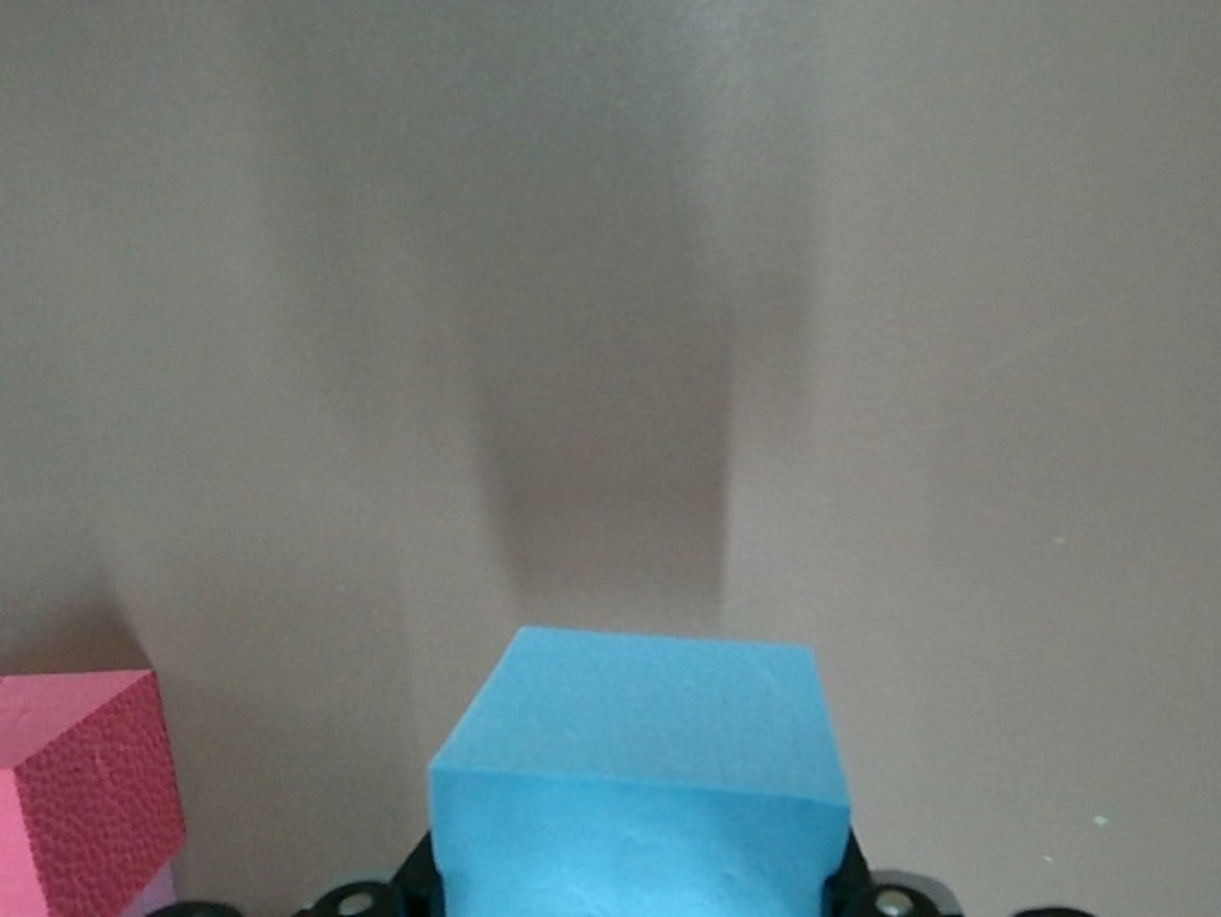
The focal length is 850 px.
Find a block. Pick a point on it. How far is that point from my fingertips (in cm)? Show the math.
Where the fingertips would meet: at (647, 855), depth: about 16.4 cm
Block: at (642, 799), depth: about 11.5 cm
Ahead = object depth - fingertip depth = 11.5 - 16.4 = -4.9 cm
Right of the fingertips: about 0.2 cm
Down from the fingertips: about -2.6 cm
Straight-line distance = sqrt(ahead^2 + right^2 + down^2) = sqrt((-4.9)^2 + 0.2^2 + (-2.6)^2) = 5.6 cm
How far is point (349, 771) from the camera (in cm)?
26.8
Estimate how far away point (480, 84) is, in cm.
22.1
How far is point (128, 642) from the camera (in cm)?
25.4
